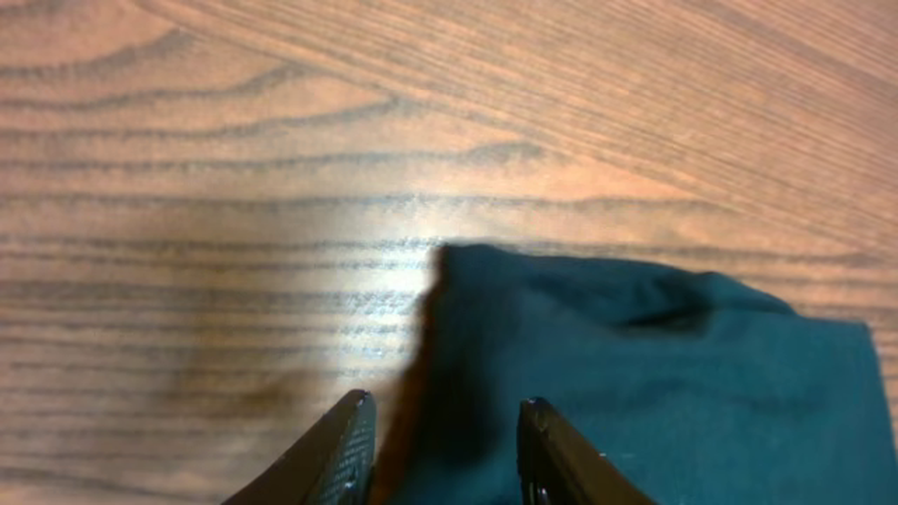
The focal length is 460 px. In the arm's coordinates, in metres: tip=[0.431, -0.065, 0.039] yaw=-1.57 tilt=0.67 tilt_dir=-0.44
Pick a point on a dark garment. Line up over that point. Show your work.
Dark garment: pixel (716, 387)
Going straight down, the gripper lands at: (397, 383)
Error right in the image ~ 0.120 m
Error up in the image ~ -0.005 m
Image right, in the arm's axes = (cos(yaw), sin(yaw)) = (cos(-1.57), sin(-1.57)) = (0.001, -1.000)
Image up, in the arm's axes = (-sin(yaw), cos(yaw)) = (1.000, 0.001)
Move = error right * image right + error up * image up = 0.120 * (0.001, -1.000) + (-0.005) * (1.000, 0.001) = (-0.005, -0.120) m
Goal = tip + move = (0.431, -0.065) + (-0.005, -0.120) = (0.426, -0.185) m
Distance to move = sqrt((-0.005)**2 + (-0.120)**2) = 0.120 m
Lined up before moving (within 0.02 m)? 0.120 >= 0.02, so no
